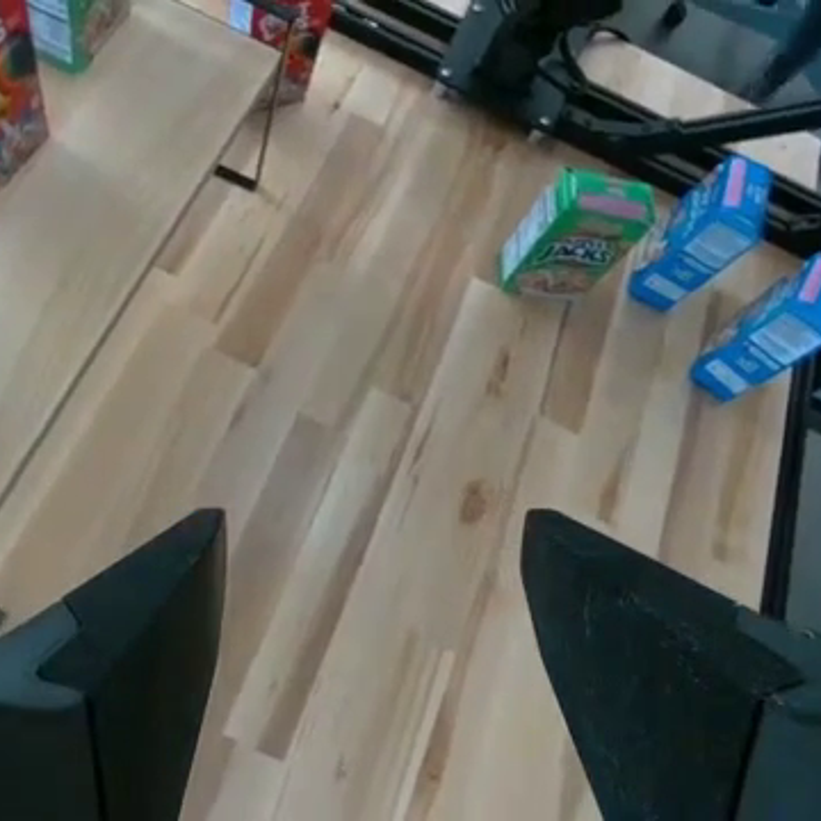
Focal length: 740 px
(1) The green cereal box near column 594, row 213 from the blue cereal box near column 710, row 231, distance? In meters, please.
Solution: 0.113 m
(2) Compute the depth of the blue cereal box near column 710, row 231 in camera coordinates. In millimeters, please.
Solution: 591 mm
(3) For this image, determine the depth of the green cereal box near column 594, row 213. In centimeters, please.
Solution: 55.7 cm
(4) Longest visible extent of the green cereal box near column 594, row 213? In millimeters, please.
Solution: 128 mm
